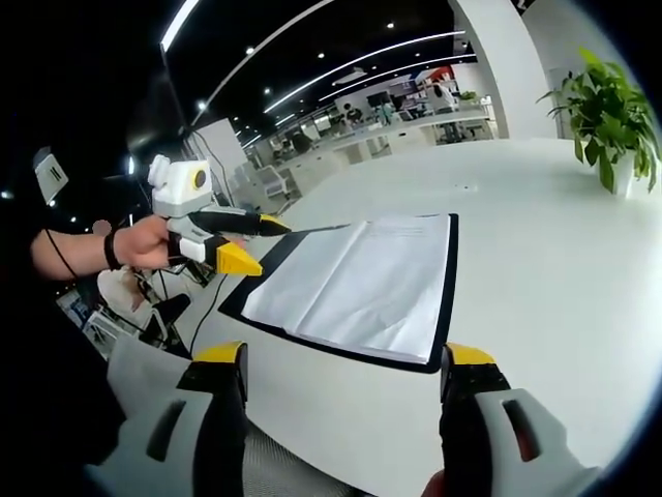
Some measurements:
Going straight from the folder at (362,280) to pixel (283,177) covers 3.30 metres.
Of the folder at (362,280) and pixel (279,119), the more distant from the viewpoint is pixel (279,119).
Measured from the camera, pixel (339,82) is 4.33 metres away.
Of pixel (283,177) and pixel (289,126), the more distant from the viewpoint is pixel (289,126).
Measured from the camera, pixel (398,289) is 0.28 metres away.
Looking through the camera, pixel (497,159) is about 0.53 metres away.
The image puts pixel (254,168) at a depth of 3.57 metres.
